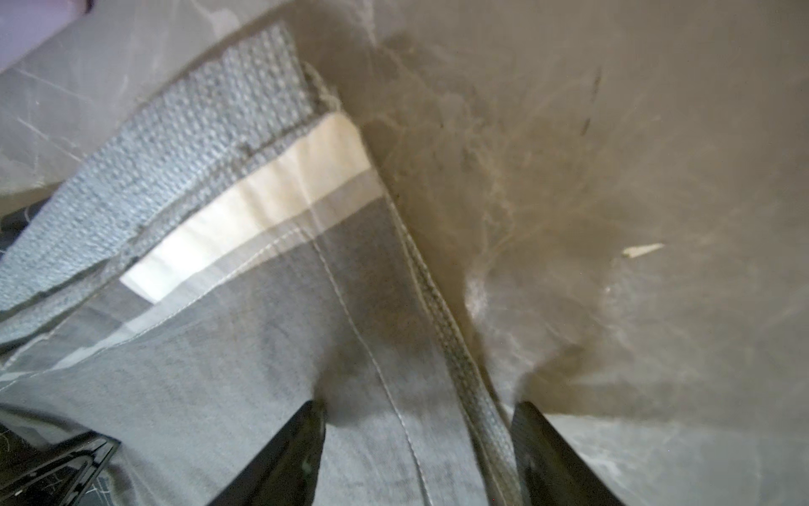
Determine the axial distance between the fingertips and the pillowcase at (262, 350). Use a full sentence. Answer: The axial distance from the jaws to the pillowcase at (262, 350) is 1.1 cm.
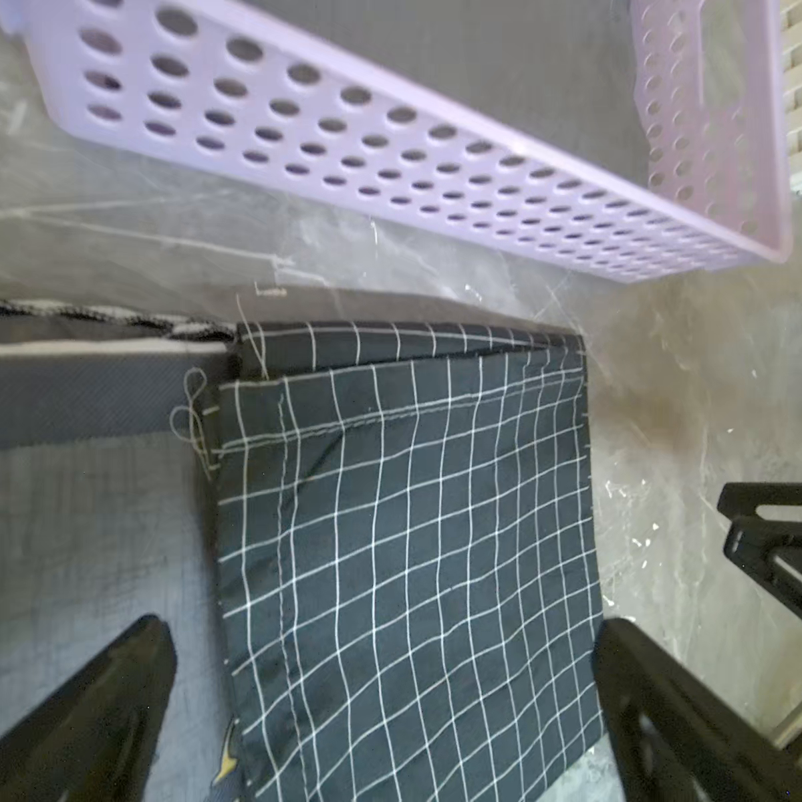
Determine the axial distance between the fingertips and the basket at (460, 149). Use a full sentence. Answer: The axial distance from the jaws to the basket at (460, 149) is 9.8 cm.
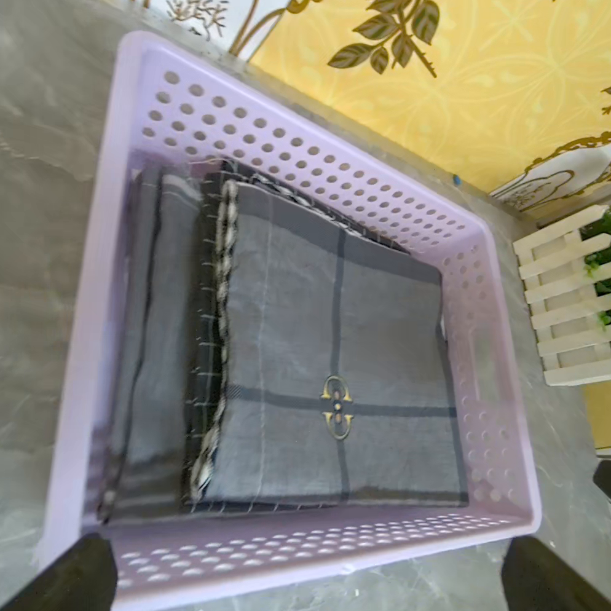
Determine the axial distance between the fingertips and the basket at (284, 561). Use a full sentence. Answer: The axial distance from the jaws to the basket at (284, 561) is 6.7 cm.
